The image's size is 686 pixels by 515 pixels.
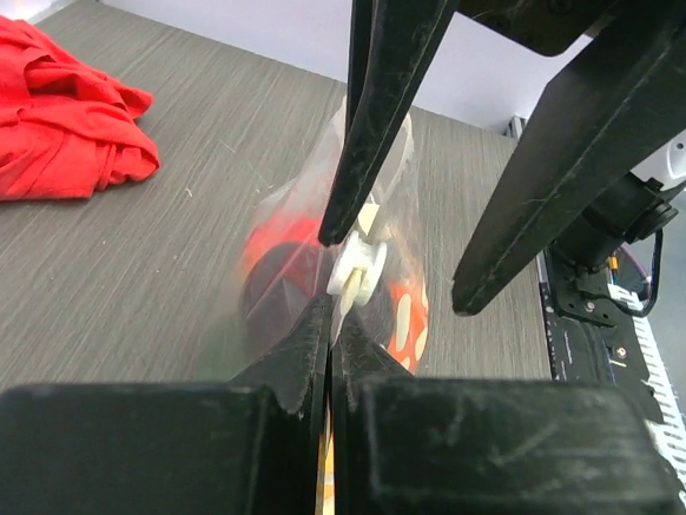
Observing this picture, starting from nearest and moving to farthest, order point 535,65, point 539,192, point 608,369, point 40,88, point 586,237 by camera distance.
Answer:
point 539,192 < point 40,88 < point 608,369 < point 586,237 < point 535,65

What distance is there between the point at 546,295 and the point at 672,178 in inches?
6.47

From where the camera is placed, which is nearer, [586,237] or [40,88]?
[40,88]

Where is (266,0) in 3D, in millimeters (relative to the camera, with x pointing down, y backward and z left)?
(-392, -695, 116)

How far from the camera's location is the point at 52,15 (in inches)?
24.81

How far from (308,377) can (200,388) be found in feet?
0.163

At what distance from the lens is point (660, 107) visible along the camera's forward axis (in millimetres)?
82

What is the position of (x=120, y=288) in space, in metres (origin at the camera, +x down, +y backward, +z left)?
(0.026, -0.388, 0.189)

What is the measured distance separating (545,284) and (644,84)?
481mm

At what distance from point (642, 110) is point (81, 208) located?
0.462 meters

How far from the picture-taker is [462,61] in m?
0.725

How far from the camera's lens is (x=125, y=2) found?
0.729 metres

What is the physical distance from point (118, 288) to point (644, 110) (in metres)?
0.394

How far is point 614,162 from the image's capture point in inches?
3.46

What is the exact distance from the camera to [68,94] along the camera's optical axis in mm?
443

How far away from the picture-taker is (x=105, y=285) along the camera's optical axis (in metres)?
0.385

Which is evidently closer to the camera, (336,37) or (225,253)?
(225,253)

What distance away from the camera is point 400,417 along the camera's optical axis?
0.033m

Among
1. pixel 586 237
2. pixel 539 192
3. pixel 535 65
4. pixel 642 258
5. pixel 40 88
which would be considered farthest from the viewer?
pixel 535 65

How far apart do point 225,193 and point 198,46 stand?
12.56 inches

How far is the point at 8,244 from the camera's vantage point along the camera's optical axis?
387 millimetres

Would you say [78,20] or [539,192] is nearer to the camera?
[539,192]

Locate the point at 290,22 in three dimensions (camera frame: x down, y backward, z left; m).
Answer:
(-0.366, -0.714, 0.082)
